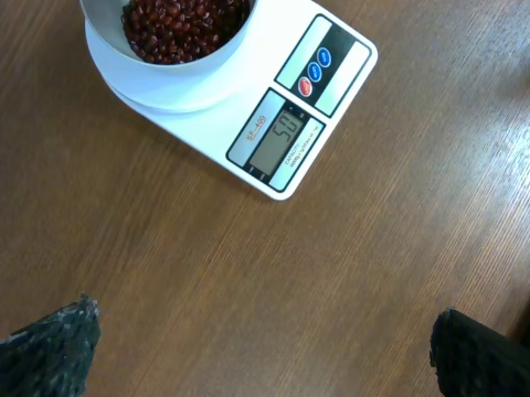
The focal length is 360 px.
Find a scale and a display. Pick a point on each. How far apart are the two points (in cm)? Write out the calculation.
Scale: at (254, 110), depth: about 28.8 cm
Display: at (286, 127), depth: about 29.1 cm
Difference across the image: about 2.9 cm
Depth difference = 29.1 - 28.8 = 0.3 cm
Total distance = sqrt(difference across the image^2 + depth difference^2) = sqrt(2.9^2 + 0.3^2) = 2.9 cm
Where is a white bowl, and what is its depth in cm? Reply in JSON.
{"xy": [109, 15], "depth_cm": 26.0}
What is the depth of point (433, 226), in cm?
30.2
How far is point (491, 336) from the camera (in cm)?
7.6
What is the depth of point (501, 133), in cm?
30.5
